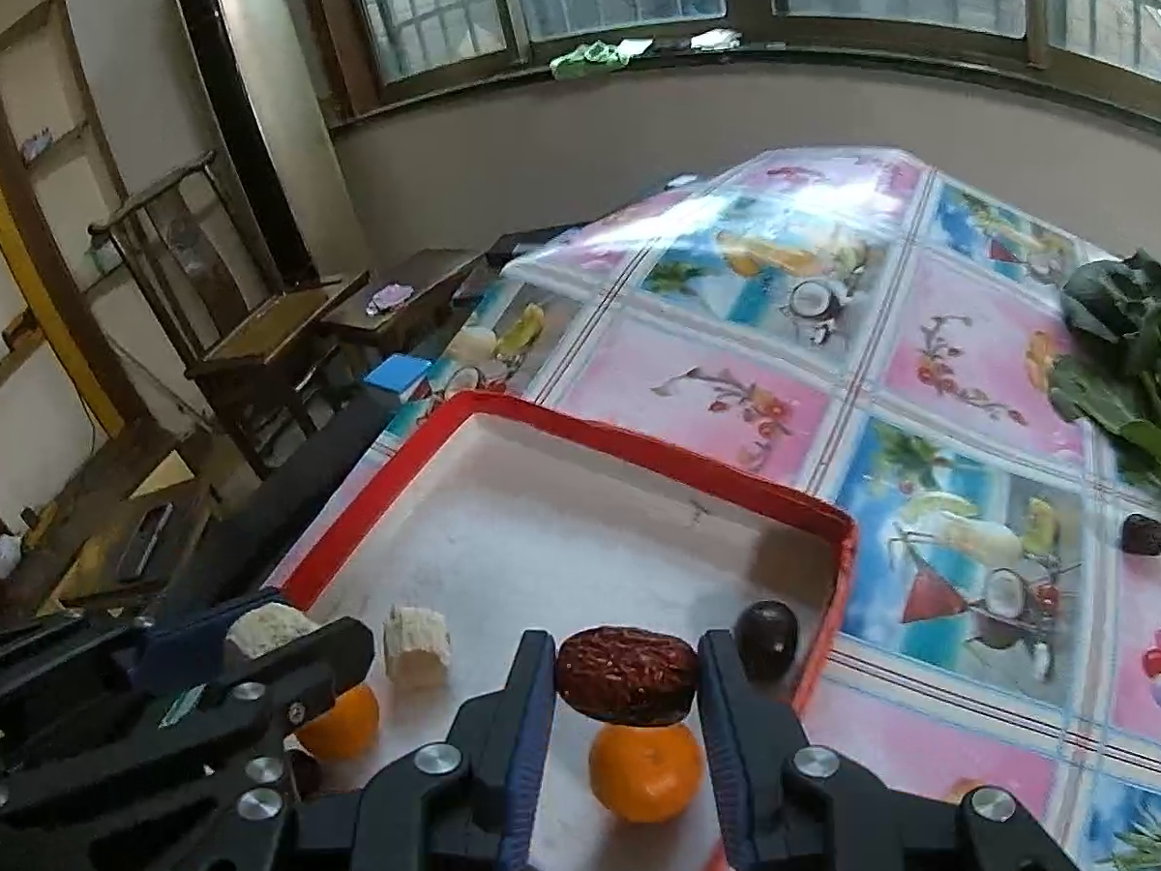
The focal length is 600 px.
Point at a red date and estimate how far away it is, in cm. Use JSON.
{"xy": [626, 676], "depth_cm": 10.9}
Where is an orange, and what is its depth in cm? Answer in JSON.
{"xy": [346, 730], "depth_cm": 18.2}
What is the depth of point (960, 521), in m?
0.231
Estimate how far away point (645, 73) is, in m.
1.013
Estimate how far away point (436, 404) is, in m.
0.310
